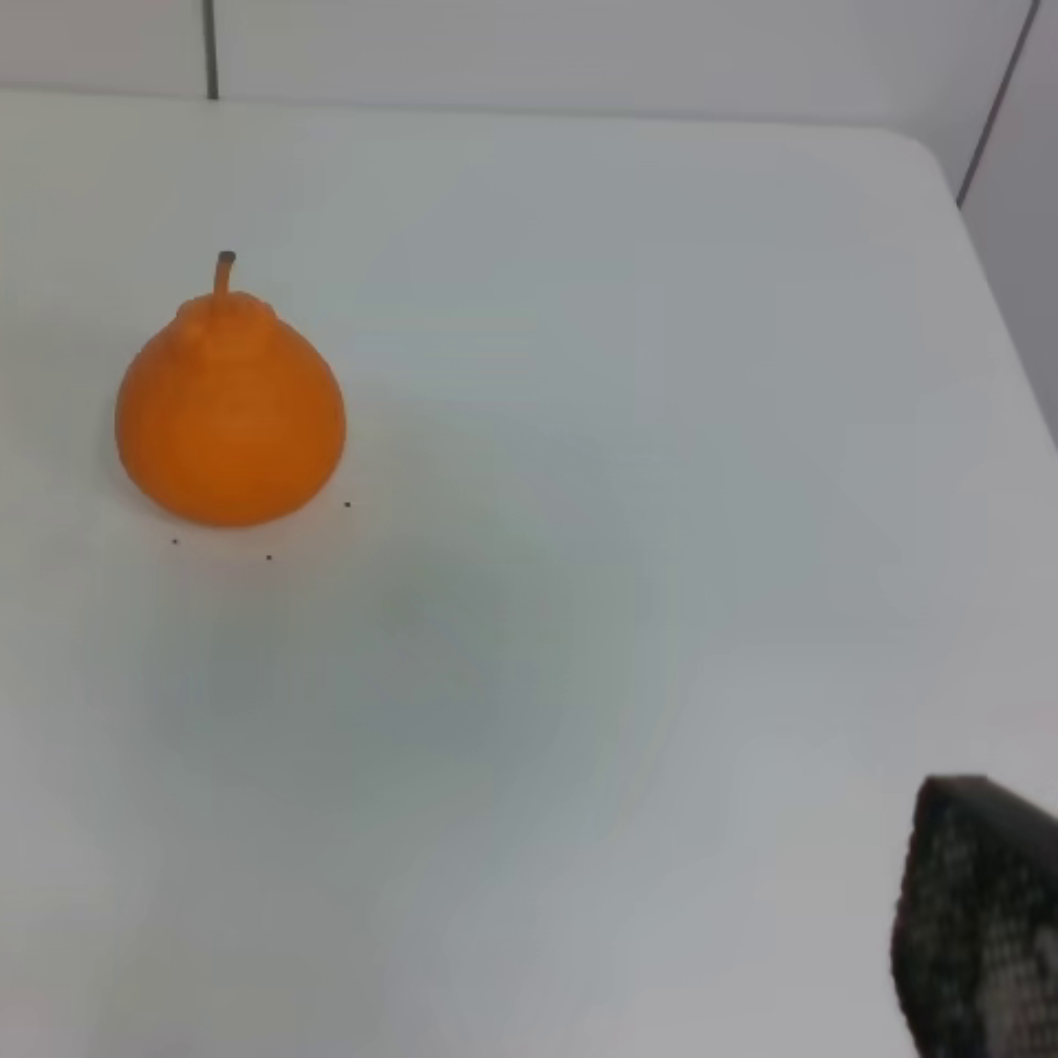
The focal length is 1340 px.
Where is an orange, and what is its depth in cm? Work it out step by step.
Pixel: (228, 415)
Edge pixels: (150, 342), (323, 486)
Apparent size = sqrt((323 - 150)^2 + (486 - 342)^2) = 225 px
Real size ≈ 8.1 cm
Distance from the camera = focal length * real size / apparent size = 1340 * 8.1 / 225 = 48.2 cm
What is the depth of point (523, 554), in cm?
49.5
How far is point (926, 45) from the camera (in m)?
0.668
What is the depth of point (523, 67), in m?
0.689
